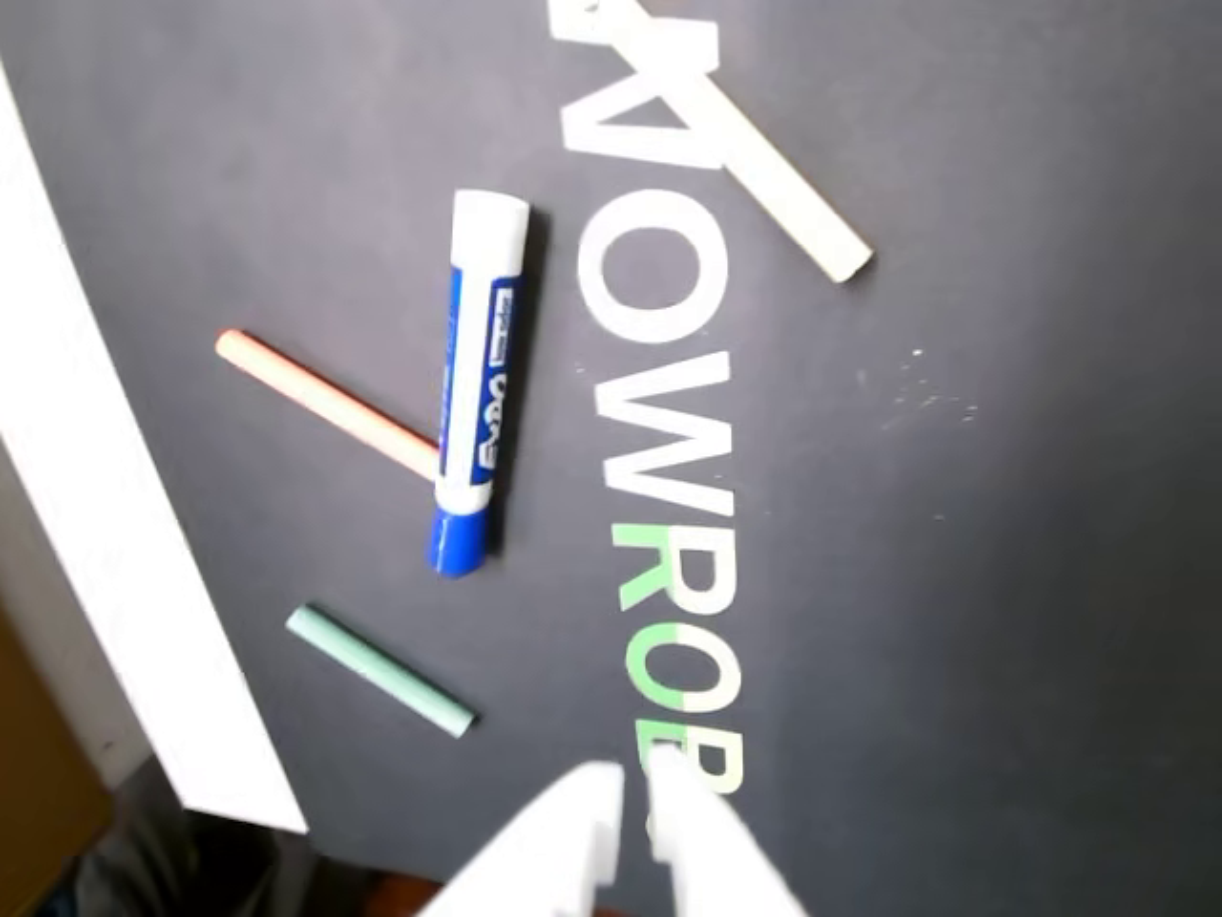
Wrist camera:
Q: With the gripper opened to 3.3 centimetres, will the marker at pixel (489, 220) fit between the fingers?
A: yes
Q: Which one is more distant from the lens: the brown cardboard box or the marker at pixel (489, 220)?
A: the brown cardboard box
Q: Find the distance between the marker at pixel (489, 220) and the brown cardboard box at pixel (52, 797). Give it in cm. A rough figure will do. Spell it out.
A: forty-four centimetres
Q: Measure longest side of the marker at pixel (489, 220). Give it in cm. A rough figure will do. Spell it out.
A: eleven centimetres
